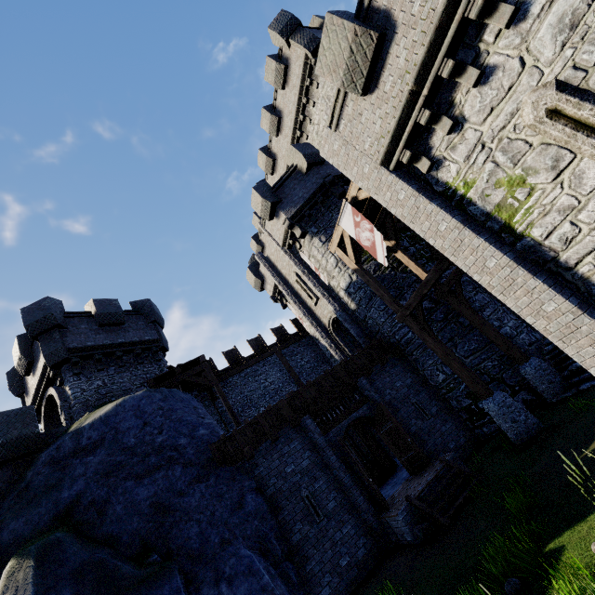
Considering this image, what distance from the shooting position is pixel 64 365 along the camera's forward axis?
47.3 feet

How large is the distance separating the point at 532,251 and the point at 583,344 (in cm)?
223

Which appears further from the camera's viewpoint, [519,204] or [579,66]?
[519,204]

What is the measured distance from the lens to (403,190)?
27.6 ft

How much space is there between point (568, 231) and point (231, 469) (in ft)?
37.2

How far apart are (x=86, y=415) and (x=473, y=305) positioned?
17.4 metres

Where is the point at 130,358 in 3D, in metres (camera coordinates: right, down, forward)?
(-9.37, 3.42, 16.70)

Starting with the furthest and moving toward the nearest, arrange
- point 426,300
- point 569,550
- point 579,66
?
point 426,300 → point 579,66 → point 569,550

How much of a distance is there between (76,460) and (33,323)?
8140 millimetres

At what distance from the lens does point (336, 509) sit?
992 cm

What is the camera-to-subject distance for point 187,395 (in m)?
13.7

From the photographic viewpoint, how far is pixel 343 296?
54.2ft

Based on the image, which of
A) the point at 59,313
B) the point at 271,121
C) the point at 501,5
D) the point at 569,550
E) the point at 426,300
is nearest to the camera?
the point at 569,550

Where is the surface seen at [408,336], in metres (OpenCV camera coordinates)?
(5.18, 1.80, 13.88)

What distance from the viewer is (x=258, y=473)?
1017 centimetres

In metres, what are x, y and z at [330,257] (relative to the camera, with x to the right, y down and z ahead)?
(1.82, -2.18, 16.44)

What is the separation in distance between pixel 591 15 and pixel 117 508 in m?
15.2

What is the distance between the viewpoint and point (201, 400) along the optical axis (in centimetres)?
1811

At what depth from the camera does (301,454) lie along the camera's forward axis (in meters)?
10.8

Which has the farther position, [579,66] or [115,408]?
[115,408]

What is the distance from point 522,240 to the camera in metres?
6.97

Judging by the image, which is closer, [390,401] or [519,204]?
[519,204]

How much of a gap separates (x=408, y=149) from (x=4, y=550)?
15.2 metres
